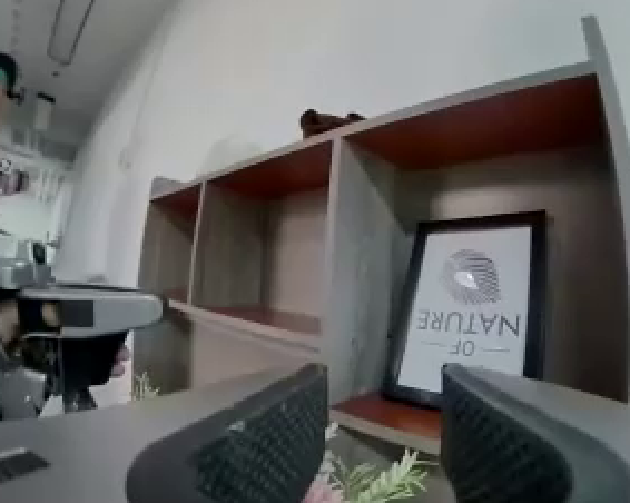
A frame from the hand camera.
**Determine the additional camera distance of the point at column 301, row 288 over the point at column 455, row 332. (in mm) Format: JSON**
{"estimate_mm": 239}

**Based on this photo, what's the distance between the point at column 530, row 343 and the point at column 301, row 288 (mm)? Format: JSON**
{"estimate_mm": 364}

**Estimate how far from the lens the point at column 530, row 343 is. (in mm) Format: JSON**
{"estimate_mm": 264}

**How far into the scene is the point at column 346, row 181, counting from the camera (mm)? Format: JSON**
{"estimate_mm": 342}

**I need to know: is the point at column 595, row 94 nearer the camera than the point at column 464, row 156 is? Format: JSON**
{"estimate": true}

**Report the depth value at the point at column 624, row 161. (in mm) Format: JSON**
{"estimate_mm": 156}

